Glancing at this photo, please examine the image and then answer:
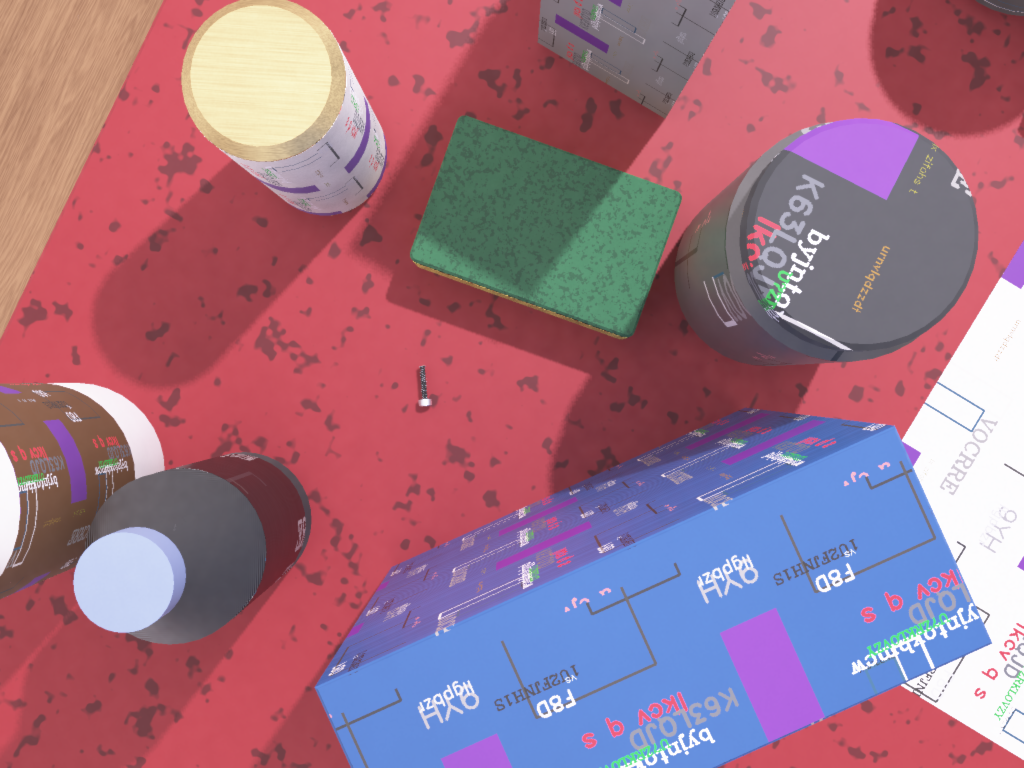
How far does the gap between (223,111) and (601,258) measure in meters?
0.170

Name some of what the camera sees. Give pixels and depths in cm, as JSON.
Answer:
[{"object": "can", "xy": [285, 105], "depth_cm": 37.6}, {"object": "box", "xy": [662, 609], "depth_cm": 31.0}]

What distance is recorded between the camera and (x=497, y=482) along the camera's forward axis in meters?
0.511

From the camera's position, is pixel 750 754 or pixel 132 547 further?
pixel 750 754

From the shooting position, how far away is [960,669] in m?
0.511

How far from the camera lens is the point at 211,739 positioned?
0.511 meters

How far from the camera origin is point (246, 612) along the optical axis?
0.511 metres

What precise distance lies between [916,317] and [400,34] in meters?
0.262

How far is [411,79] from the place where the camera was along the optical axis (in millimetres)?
510

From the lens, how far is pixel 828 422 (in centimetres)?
36.5

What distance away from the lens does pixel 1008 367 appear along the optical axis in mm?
510

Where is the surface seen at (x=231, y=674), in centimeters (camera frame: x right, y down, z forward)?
(-12.1, 12.6, 51.1)

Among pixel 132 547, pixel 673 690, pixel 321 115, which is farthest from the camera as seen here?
pixel 321 115

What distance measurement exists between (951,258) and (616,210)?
153 millimetres

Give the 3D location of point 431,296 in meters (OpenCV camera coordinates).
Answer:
(-0.035, -0.038, 0.510)

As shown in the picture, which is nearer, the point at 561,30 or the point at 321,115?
the point at 321,115

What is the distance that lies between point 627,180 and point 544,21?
0.072m

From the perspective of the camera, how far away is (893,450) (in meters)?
0.310
